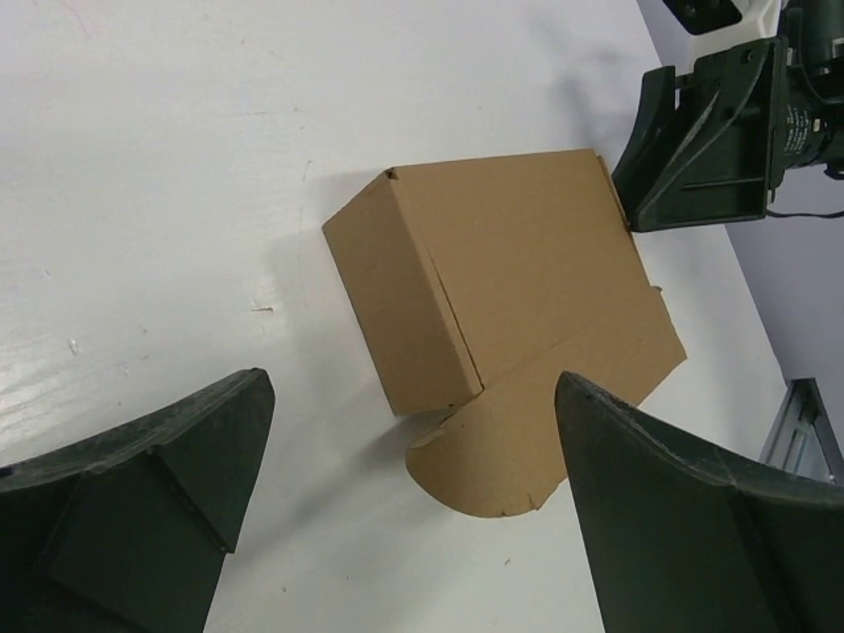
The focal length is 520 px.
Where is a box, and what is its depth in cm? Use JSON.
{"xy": [493, 276], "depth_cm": 21.8}
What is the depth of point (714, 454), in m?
0.087
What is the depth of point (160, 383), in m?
0.172
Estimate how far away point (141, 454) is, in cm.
8.4
